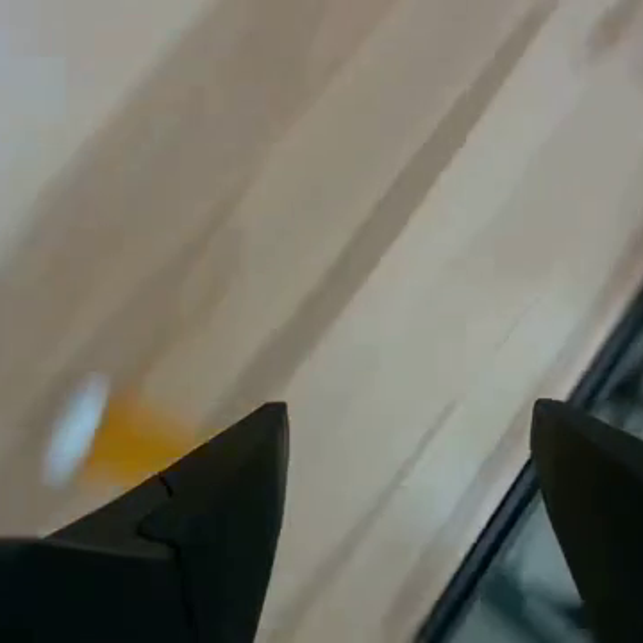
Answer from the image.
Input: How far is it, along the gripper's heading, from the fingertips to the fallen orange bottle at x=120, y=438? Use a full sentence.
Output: The approach depth from the fingertips to the fallen orange bottle at x=120, y=438 is about 8.0 centimeters.
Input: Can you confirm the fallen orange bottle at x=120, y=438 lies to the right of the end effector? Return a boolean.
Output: false
